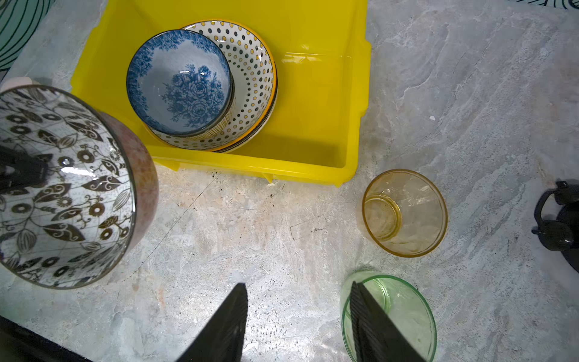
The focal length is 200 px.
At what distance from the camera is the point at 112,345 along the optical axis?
0.909 feet

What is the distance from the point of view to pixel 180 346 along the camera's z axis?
27.2 cm

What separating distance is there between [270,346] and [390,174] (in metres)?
0.253

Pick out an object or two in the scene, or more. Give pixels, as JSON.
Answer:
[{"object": "green cup", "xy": [404, 316]}]

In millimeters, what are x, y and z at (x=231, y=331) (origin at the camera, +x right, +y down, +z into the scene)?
(-24, 52, 74)

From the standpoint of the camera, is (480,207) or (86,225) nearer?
(86,225)

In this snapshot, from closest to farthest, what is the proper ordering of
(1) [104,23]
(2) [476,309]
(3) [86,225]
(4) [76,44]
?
(3) [86,225] → (2) [476,309] → (1) [104,23] → (4) [76,44]

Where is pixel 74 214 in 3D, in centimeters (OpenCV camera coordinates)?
(-18.0, 2.7, 16.4)

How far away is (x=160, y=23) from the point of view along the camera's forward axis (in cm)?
33.7

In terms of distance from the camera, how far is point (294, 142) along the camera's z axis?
324 mm

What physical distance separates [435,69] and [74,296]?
646 mm

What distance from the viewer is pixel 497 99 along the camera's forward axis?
0.323 metres

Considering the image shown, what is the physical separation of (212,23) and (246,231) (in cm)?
30.2

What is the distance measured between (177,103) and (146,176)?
0.179 metres

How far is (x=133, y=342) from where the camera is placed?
27.6 cm

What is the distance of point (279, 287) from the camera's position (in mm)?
280

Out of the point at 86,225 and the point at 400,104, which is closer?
the point at 86,225

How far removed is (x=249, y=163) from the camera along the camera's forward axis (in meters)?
0.219
